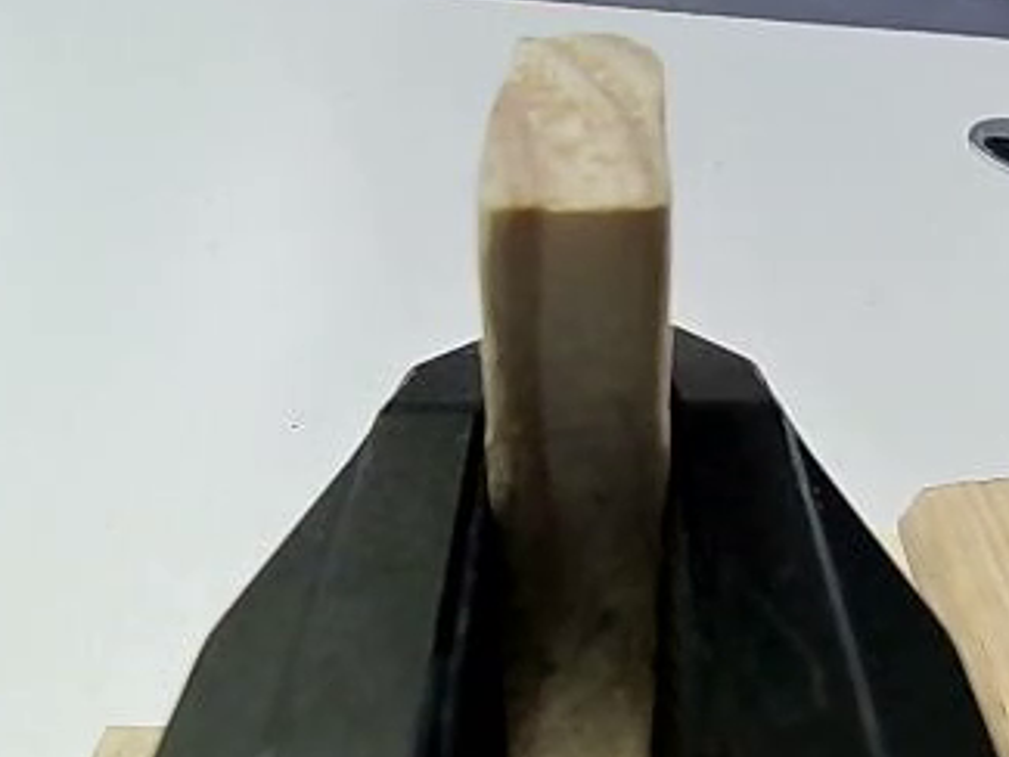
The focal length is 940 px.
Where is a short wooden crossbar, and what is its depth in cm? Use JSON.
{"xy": [569, 305], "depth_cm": 6.1}
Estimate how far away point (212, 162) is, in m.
0.316
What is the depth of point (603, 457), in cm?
6.5
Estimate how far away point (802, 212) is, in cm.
33.4
